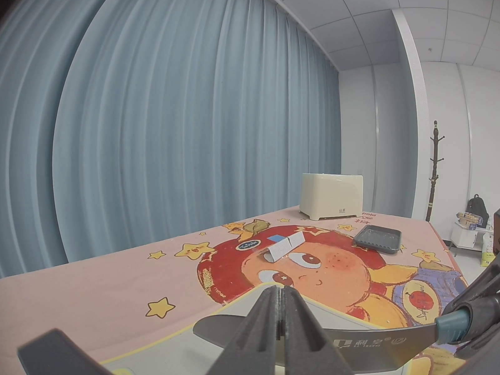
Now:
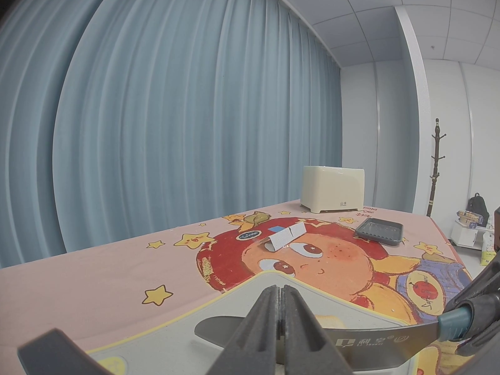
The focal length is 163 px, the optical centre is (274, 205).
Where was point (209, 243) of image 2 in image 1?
[210, 254]
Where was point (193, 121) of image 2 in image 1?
[192, 128]
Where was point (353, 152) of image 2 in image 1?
[352, 155]
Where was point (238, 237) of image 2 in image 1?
[237, 246]
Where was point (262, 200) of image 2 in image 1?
[262, 206]
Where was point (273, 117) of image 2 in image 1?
[272, 122]
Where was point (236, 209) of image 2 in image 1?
[236, 216]
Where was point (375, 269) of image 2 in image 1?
[372, 279]
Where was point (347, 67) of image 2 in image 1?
[346, 71]
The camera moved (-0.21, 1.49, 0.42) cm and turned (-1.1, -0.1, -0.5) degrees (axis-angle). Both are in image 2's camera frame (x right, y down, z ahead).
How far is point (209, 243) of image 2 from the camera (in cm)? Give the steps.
In image 1: (210, 254)
Lens distortion: too large to triangulate
Depth by eye ≈ 30.3 cm
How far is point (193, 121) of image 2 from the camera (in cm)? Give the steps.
In image 1: (192, 128)
Lens distortion: too large to triangulate
Depth by eye ≈ 79.4 cm
